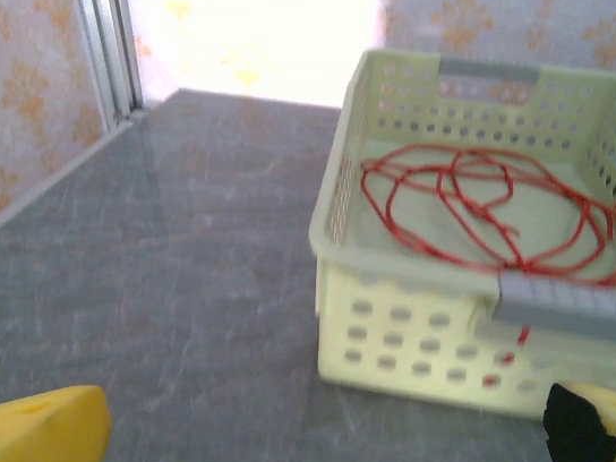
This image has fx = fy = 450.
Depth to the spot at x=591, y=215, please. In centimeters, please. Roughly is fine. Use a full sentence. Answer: Seen from the camera, the spot at x=591, y=215 lies at a depth of 32 cm.
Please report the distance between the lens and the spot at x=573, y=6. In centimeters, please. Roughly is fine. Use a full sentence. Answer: The range from the camera to the spot at x=573, y=6 is 40 cm.
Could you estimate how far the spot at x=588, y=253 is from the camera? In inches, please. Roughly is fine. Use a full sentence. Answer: The range from the camera to the spot at x=588, y=253 is 11 in.
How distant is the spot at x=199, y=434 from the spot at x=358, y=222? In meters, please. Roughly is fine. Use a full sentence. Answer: The estimated distance from the spot at x=199, y=434 to the spot at x=358, y=222 is 0.17 m.
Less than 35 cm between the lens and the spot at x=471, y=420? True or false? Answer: True
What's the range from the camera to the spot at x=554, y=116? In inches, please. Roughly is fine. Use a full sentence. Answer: The spot at x=554, y=116 is at a depth of 15 in.
